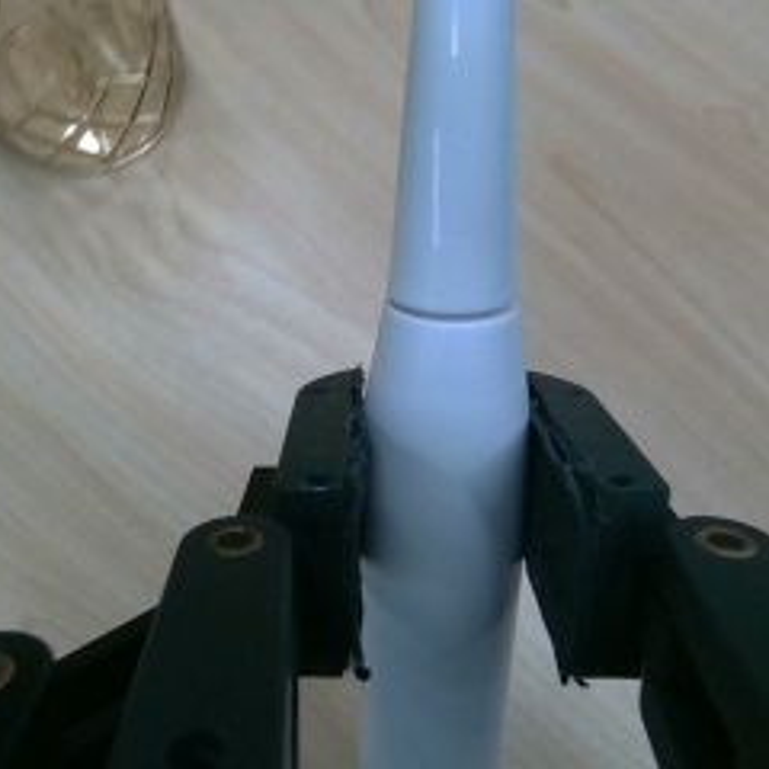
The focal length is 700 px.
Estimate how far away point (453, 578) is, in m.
0.09
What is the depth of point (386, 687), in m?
0.10
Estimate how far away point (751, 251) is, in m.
0.24
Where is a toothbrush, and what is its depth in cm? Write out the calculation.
Location: (450, 376)
Endpoints: (370, 383), (524, 386)
Size in pixels = sqrt((524 - 370)**2 + (386 - 383)**2) = 154 px
True size ~ 2.0 cm
Distance = focal length * true size / size in pixels = 700 * 2.0 / 154 = 9.1 cm
